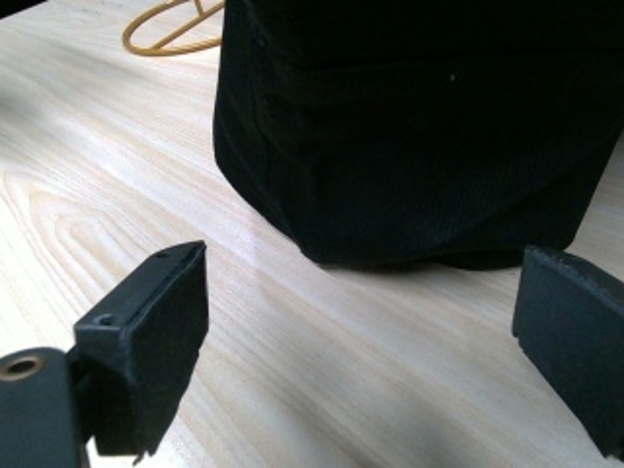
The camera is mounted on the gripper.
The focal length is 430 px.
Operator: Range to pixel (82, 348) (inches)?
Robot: around 2.5 inches
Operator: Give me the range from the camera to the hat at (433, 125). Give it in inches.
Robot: around 4.8 inches
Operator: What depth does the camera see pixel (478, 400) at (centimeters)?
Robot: around 12.4 centimeters
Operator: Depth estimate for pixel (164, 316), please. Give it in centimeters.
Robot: around 7.5 centimeters
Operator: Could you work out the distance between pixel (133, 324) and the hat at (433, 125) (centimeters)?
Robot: around 9.6 centimeters
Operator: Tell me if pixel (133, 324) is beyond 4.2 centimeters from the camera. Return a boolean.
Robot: true
